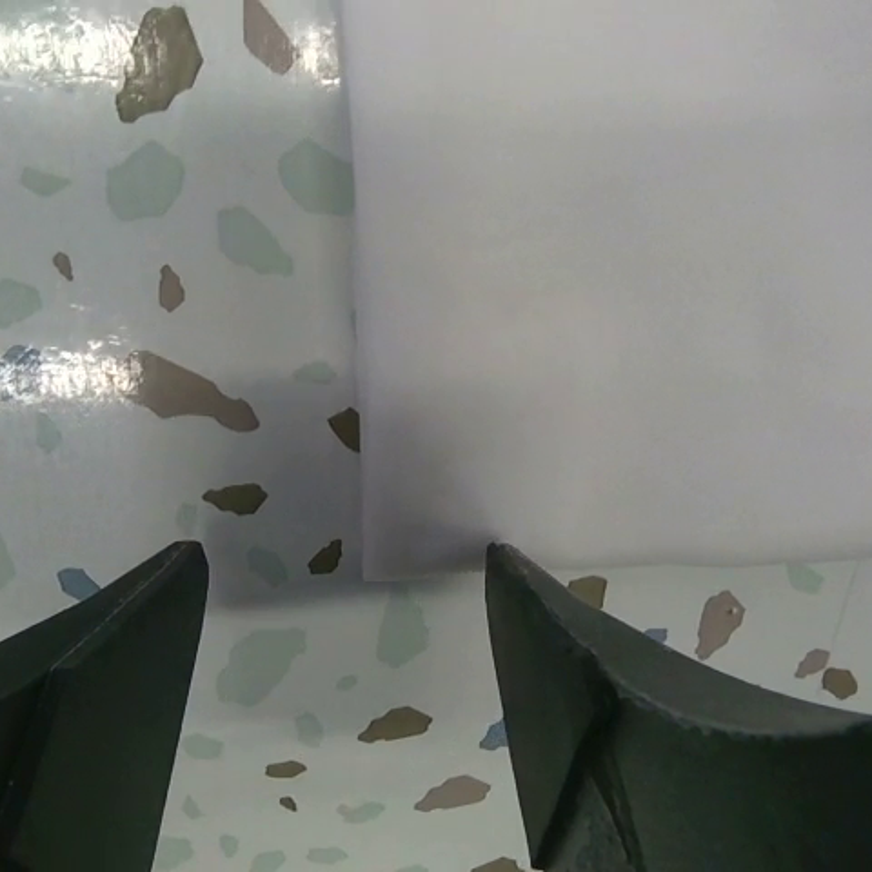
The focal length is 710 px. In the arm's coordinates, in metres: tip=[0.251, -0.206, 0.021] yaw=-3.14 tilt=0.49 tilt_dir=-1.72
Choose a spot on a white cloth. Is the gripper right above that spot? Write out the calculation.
White cloth: at (654, 226)
Where the gripper would land: (340, 531)
Error right in the picture: about 0.063 m
Error up in the picture: about 0.066 m
Picture right, in the arm's axes = (cos(yaw), sin(yaw)) = (cos(-3.14), sin(-3.14)) = (-1.000, -0.002)
Picture up, in the arm's axes = (-sin(yaw), cos(yaw)) = (0.002, -1.000)
Move = error right * picture right + error up * picture up = 0.063 * (-1.000, -0.002) + 0.066 * (0.002, -1.000) = (-0.063, -0.066) m
New position = tip + move = (0.251, -0.206) + (-0.063, -0.066) = (0.188, -0.272) m
Distance to move = sqrt((-0.063)^2 + (-0.066)^2) = 0.091 m
Lined up (within 0.02 m)? 0.091 >= 0.02, so no
